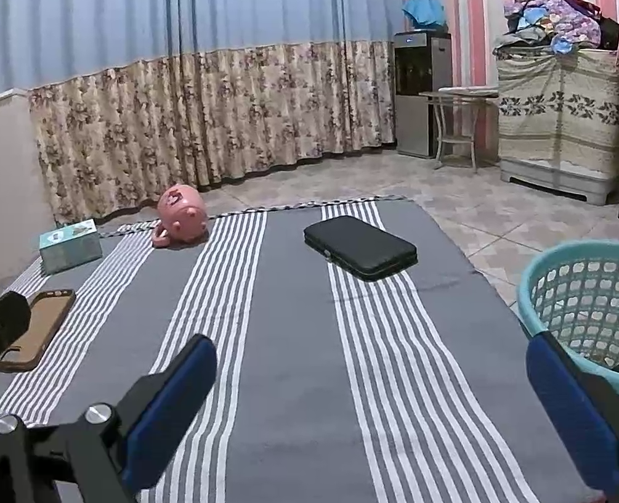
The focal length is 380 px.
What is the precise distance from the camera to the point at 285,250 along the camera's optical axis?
50.6cm

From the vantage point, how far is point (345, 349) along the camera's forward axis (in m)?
0.315

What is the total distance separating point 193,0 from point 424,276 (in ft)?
8.249

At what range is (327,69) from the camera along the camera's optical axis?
2709 mm

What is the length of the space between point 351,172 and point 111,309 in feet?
7.812

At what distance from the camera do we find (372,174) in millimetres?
2559

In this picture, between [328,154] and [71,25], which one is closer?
[71,25]

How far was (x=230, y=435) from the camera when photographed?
23.9 cm

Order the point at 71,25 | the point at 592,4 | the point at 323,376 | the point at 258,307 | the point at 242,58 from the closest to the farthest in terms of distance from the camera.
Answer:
the point at 323,376, the point at 258,307, the point at 592,4, the point at 71,25, the point at 242,58

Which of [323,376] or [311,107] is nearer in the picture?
[323,376]

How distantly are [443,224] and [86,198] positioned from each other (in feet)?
7.064

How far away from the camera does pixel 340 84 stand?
2.798 meters

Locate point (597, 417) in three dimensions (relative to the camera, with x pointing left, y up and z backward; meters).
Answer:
(-0.059, -0.038, -0.058)

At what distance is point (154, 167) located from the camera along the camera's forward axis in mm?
2348

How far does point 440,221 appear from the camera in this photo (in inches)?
66.92

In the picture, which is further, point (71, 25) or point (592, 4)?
point (71, 25)

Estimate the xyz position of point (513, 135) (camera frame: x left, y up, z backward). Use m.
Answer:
(-1.212, 0.689, -1.960)

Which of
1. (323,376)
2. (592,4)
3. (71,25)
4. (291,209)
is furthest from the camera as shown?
(71,25)

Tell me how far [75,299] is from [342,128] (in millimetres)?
2791

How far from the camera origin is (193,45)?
85.40 inches

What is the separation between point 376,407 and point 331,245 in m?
0.250

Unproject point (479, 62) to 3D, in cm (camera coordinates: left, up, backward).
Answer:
(-126.2, 144.3, -242.4)

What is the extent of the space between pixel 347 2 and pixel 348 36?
0.293 metres
